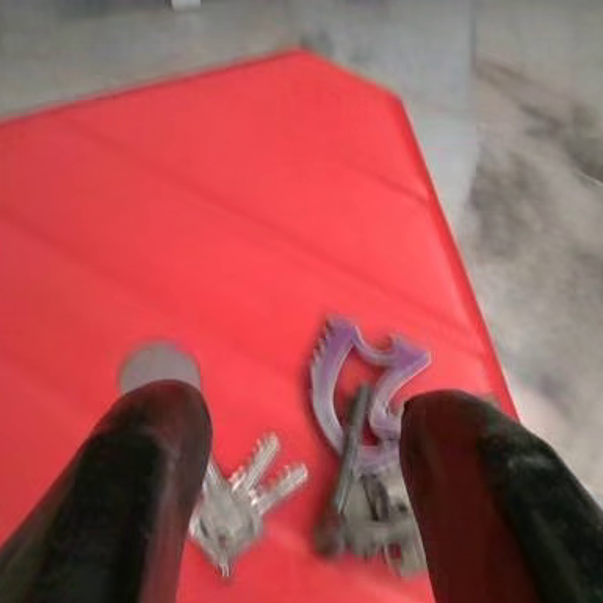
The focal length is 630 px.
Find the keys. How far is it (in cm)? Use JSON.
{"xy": [245, 501], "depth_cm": 23.5}
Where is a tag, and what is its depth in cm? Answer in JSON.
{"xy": [357, 376], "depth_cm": 25.0}
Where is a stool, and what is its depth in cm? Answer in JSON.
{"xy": [11, 312], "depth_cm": 25.7}
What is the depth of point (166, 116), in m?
0.277
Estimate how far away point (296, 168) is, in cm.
27.0
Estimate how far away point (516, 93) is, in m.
0.793
